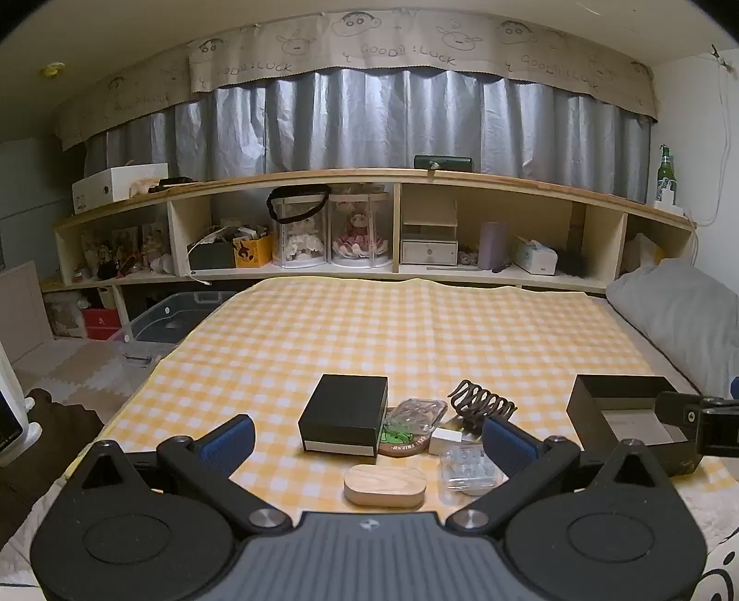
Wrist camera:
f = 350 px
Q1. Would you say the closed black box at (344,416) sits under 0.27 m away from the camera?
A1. no

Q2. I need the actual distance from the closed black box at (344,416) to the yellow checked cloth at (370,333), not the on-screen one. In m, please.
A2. about 0.306 m

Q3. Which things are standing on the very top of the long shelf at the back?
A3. A white box, a dark box, a green bottle and some small dark items

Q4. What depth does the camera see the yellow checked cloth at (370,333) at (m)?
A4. about 0.700 m

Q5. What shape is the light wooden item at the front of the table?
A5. An oval with rounded ends

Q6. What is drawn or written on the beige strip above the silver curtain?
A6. Cartoon animal faces and the words "Good Luck"

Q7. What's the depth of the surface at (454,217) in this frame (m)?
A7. about 0.957 m

